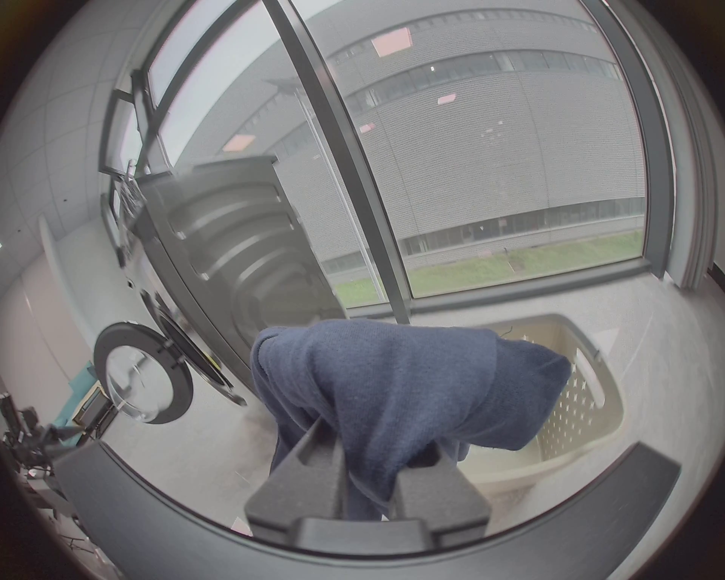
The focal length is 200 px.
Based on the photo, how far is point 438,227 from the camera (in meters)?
0.797

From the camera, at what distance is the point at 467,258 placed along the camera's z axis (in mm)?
836

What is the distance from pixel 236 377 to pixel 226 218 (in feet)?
1.041

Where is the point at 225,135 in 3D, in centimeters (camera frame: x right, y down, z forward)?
(-79.0, -87.9, 78.7)

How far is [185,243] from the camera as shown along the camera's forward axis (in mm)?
260

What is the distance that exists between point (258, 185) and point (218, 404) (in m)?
1.197

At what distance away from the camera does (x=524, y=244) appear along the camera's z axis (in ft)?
2.343

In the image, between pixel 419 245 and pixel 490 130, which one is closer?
pixel 490 130

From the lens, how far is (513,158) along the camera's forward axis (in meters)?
0.550

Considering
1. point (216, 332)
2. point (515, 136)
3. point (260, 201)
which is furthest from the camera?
point (515, 136)

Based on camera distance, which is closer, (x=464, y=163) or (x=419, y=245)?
(x=464, y=163)

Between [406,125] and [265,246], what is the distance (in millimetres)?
674

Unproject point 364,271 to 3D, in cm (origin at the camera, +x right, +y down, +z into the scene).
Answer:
(0.3, -8.8, 99.0)

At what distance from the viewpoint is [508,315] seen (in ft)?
2.417

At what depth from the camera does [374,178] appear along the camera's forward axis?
749mm

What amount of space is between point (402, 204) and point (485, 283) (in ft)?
1.826

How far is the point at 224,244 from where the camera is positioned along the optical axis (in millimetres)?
330
